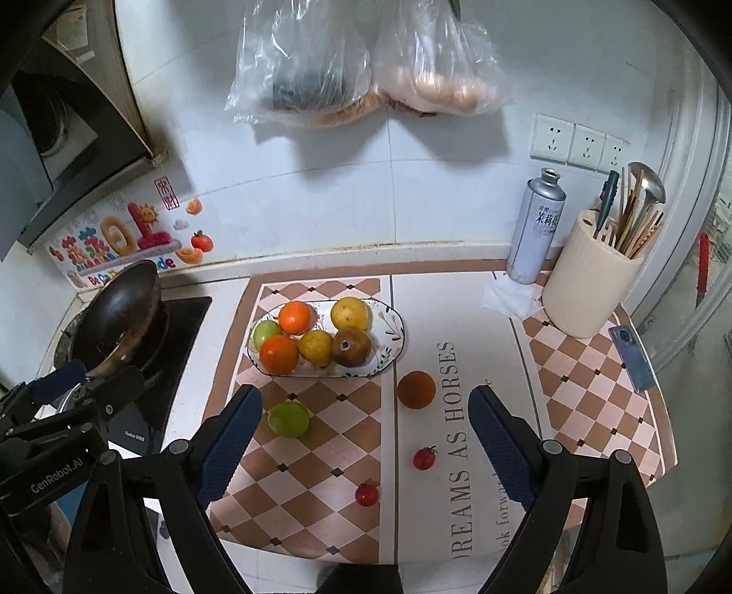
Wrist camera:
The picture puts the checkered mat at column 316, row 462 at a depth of 14.2 inches.
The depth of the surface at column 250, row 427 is 3.8 inches.
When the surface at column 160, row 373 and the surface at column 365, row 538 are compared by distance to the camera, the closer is the surface at column 365, row 538.
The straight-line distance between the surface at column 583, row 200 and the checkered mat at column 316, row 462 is 28.2 inches.
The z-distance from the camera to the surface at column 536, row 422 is 13.9 inches.
